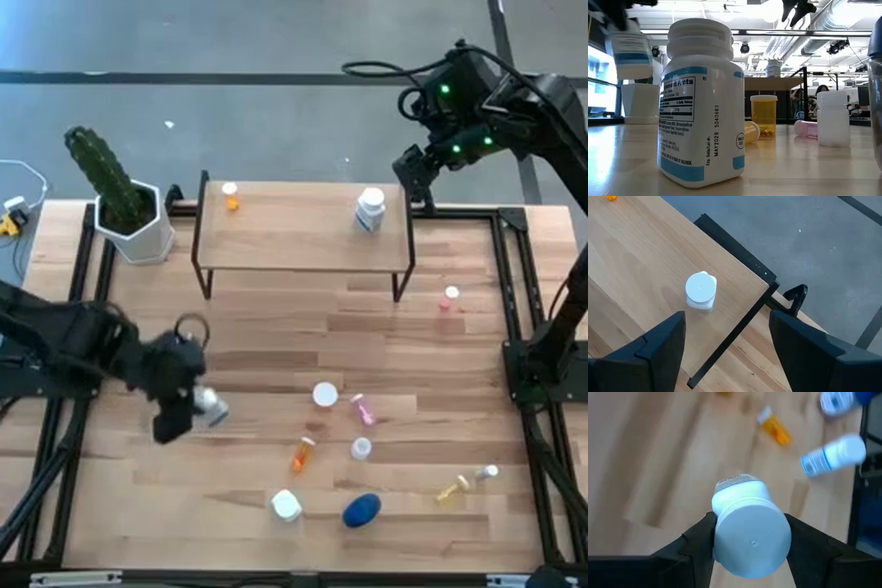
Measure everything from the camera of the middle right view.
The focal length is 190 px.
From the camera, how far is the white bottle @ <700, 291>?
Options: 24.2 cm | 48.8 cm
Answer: 24.2 cm
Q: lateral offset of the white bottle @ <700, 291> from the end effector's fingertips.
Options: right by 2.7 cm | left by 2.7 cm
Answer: left by 2.7 cm
